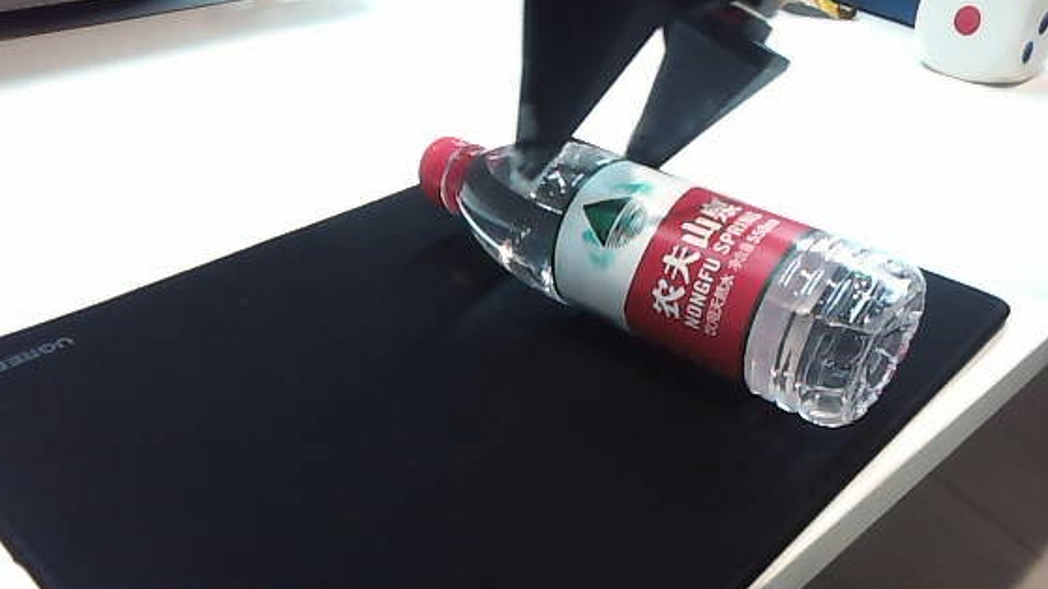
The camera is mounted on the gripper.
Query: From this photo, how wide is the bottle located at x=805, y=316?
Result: Roughly 5.7 cm
